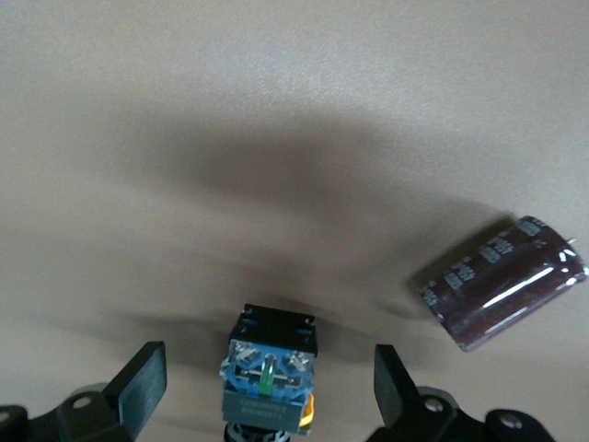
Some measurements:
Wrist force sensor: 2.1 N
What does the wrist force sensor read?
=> The wrist force sensor reads 2.1 N.
I need to know: is the point at column 492, row 53 over 10 cm from the camera? Reply YES or NO.
=> YES.
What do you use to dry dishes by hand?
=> A dish towel.
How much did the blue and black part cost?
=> Can't tell from the photo.
How far away does the point at column 164, row 113 sit from the point where this was shot? Round it.
=> 14 cm.
How far does the dark cylinder at pixel column 503, row 282 lie from the point of view of this shot? Round it.
=> 13 cm.
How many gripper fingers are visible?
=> Two gripper fingers.
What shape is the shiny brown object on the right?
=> Cylindrical
